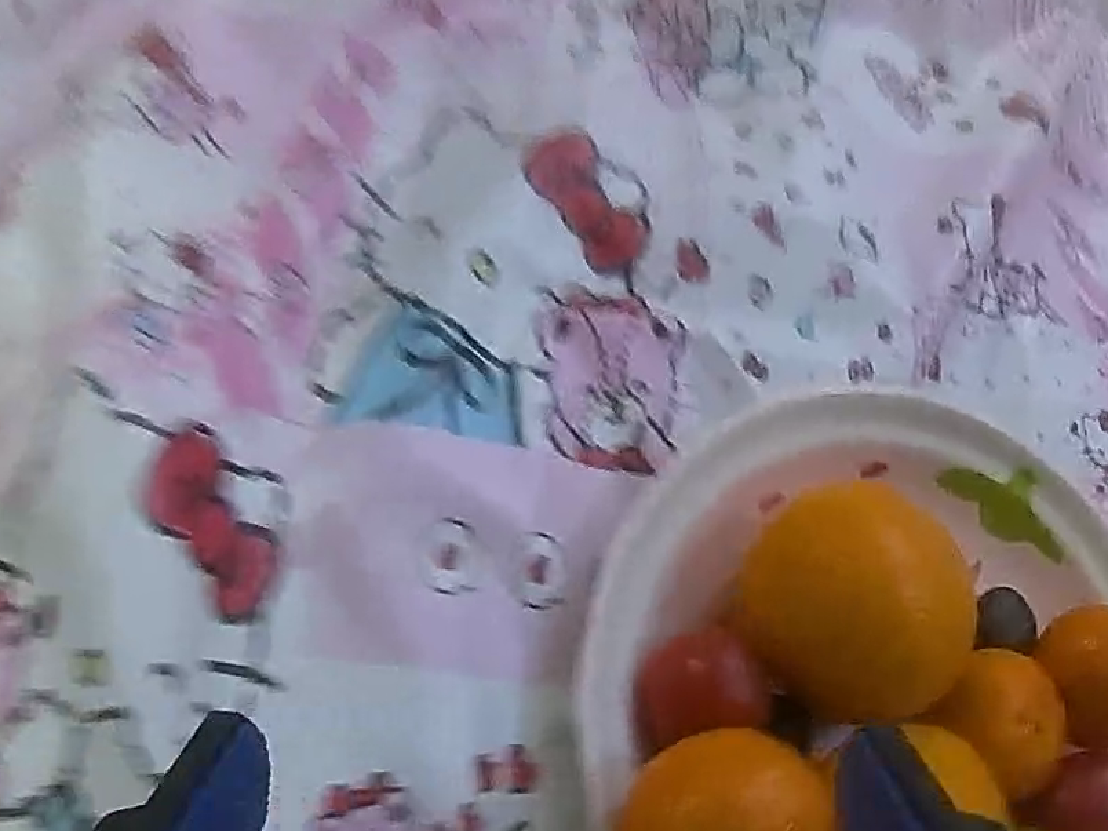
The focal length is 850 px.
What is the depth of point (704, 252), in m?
0.259
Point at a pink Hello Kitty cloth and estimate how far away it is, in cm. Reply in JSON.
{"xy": [425, 101], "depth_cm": 27.5}
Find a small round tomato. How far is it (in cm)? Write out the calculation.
Location: (700, 680)
Edges: (636, 699), (761, 672)
Size in pixels = √((761 - 636)² + (699 - 672)²) = 128 px
Real size ≈ 2.9 cm
Distance = focal length × real size / size in pixels = 850 × 2.9 / 128 = 19.3 cm
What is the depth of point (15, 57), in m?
0.226
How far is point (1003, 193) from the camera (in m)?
0.296
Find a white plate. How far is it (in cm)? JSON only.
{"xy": [685, 536], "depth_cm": 21.2}
